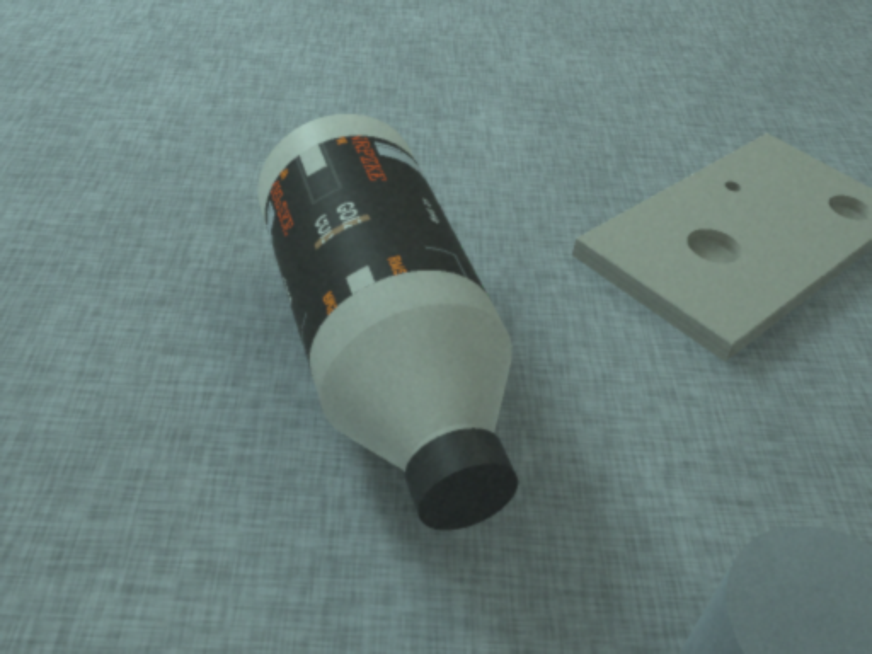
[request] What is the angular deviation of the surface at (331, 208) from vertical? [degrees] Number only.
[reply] 61
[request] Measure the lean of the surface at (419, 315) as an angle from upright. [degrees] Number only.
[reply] 60
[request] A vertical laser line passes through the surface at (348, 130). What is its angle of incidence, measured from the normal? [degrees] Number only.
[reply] 1
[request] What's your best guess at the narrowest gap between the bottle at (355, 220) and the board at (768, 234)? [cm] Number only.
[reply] 7
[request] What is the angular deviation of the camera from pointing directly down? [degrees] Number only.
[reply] 47
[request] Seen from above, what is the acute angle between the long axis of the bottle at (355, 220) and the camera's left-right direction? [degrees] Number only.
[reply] 72
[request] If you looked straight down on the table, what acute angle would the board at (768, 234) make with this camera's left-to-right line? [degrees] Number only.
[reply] 42
